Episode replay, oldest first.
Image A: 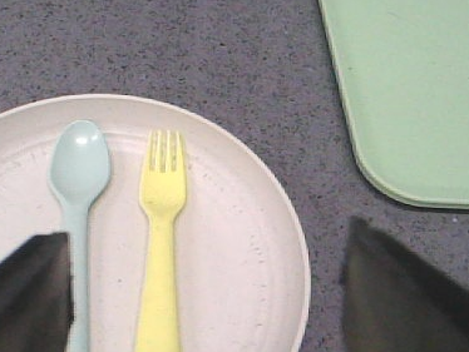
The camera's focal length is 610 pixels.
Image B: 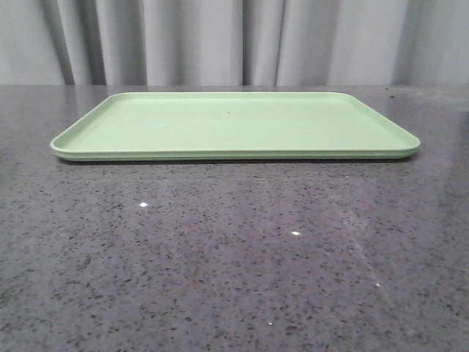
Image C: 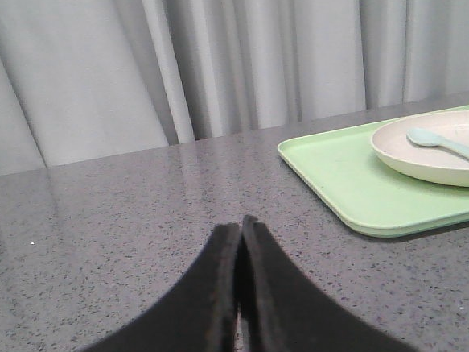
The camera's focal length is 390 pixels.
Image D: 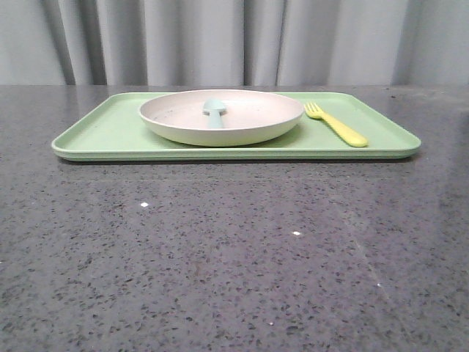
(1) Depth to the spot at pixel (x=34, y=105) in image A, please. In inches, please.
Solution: 12.9 in.
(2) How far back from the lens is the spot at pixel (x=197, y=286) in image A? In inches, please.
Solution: 12.2 in from the camera.
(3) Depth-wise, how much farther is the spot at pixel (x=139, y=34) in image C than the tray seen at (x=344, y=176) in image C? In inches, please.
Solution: Looks like 7.1 in.
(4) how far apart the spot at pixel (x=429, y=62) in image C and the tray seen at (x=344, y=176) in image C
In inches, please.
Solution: Somewhere around 15.5 in.
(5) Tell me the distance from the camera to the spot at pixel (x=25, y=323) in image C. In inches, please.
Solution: Maybe 10.7 in.
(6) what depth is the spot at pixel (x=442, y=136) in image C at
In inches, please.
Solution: 18.6 in.
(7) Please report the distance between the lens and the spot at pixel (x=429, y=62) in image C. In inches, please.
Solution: Roughly 26.7 in.
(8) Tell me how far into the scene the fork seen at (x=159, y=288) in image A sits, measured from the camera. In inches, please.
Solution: 11.6 in from the camera.
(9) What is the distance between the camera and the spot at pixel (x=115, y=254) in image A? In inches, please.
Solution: It's roughly 12.4 in from the lens.
